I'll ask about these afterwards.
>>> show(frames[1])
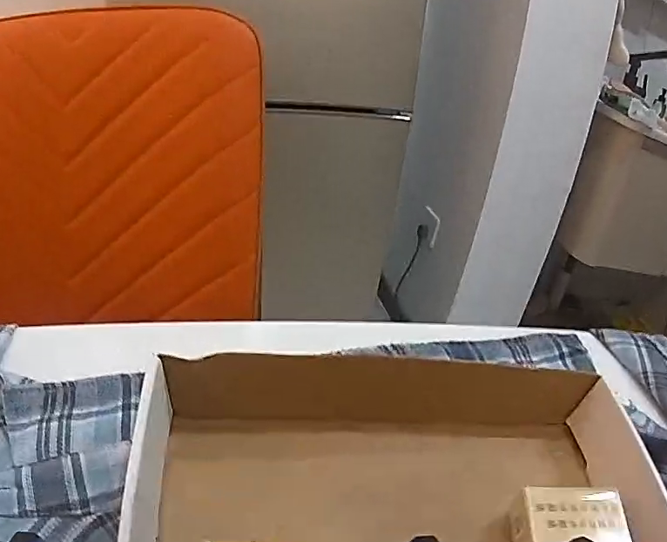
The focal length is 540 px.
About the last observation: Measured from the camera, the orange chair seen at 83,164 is 44.4cm away.
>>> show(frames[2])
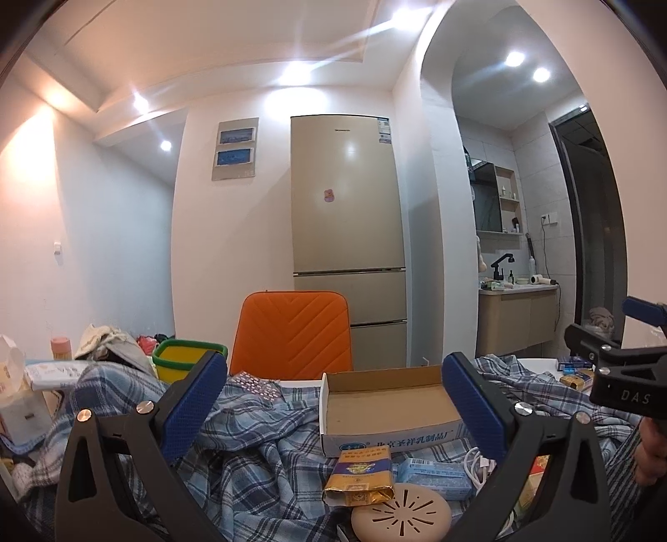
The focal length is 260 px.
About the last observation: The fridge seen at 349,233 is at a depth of 114.4cm.
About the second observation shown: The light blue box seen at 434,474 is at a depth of 18.2cm.
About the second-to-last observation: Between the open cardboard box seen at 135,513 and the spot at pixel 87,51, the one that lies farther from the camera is the spot at pixel 87,51.
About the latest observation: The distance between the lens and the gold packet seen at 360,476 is 17.1cm.
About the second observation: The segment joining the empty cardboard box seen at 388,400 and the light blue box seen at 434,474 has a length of 21.3cm.
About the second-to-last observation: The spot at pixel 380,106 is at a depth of 92.1cm.
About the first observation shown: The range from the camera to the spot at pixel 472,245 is 122.9cm.
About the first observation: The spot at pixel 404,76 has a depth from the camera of 90.2cm.
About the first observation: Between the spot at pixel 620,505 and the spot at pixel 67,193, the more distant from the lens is the spot at pixel 67,193.
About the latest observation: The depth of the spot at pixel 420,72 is 115.6cm.
